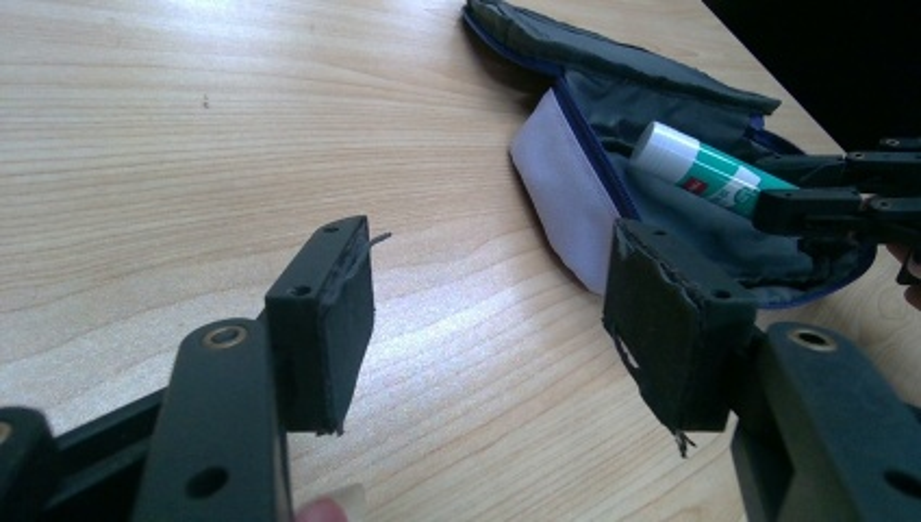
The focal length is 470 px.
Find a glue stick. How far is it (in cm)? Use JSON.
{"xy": [672, 157], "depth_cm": 24.2}
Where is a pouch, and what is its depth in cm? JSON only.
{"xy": [622, 88], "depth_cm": 26.9}
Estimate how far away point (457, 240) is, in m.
0.194
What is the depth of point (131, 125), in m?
0.158
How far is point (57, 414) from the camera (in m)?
0.110
